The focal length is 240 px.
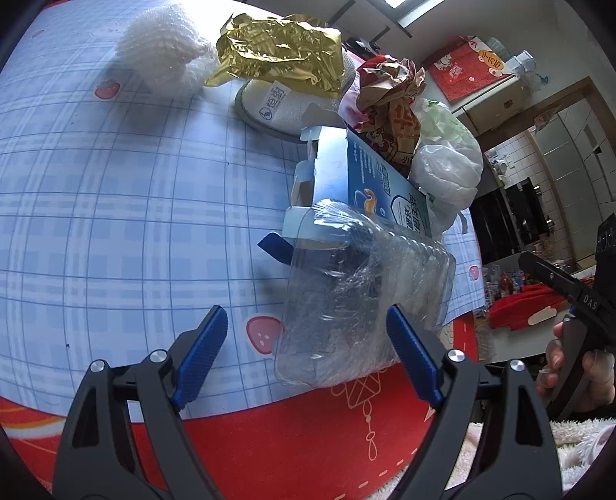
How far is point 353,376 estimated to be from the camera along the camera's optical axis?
5.48 inches

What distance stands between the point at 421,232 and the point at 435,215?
0.154ft

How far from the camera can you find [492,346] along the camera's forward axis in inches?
58.30

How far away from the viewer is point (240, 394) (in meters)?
0.12

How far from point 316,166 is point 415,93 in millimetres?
190

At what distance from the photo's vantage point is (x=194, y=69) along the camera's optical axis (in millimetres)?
131

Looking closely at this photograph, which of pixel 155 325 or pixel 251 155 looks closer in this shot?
pixel 155 325

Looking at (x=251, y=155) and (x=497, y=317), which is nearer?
(x=251, y=155)

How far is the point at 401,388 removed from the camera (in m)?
0.19

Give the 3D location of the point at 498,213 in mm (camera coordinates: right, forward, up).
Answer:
(2533, 2407, 443)

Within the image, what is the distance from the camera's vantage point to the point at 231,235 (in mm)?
147

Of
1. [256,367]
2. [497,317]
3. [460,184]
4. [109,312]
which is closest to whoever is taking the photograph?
[109,312]

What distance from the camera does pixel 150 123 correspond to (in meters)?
0.13

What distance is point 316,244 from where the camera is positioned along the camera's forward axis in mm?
131

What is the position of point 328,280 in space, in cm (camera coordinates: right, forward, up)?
(1.1, 12.9, -1.8)

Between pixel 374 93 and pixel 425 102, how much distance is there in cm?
9.3

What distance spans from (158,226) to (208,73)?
14.5 centimetres

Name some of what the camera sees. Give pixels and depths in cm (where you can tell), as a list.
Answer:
- blue box [370, 181]: 17.9 cm
- clear plastic container [358, 292]
